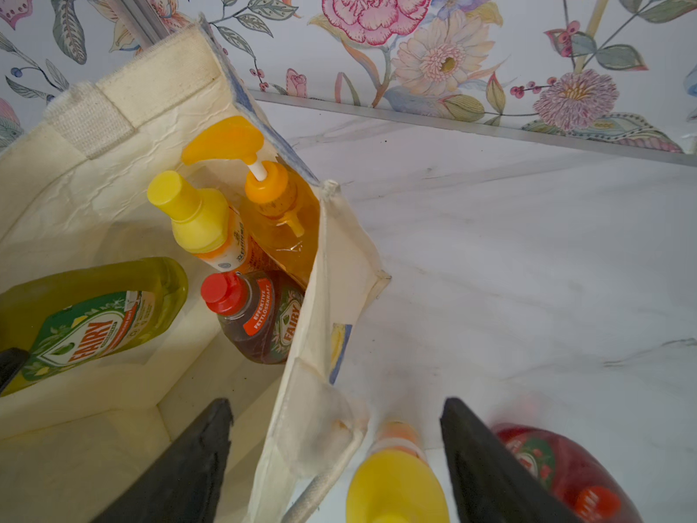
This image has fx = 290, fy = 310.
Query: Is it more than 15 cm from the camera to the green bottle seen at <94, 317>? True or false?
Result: true
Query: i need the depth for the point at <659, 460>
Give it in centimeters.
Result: 30.1 cm.
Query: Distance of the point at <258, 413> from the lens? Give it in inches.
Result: 13.9 in from the camera.
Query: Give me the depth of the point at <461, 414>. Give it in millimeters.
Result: Close to 92 mm.
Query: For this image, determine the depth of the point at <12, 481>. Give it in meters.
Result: 0.222 m or so.
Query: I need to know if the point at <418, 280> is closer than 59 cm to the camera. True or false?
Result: true
